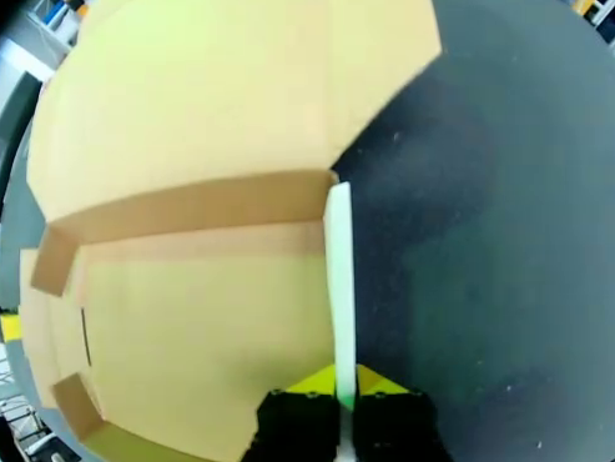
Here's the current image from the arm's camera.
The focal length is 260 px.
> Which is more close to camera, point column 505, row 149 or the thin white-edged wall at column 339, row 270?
the thin white-edged wall at column 339, row 270
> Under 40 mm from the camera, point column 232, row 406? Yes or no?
no
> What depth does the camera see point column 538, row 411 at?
76 mm
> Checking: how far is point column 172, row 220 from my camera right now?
107 mm
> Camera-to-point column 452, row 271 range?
104 mm
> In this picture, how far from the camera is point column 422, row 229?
110 mm
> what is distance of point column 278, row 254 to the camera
118 mm
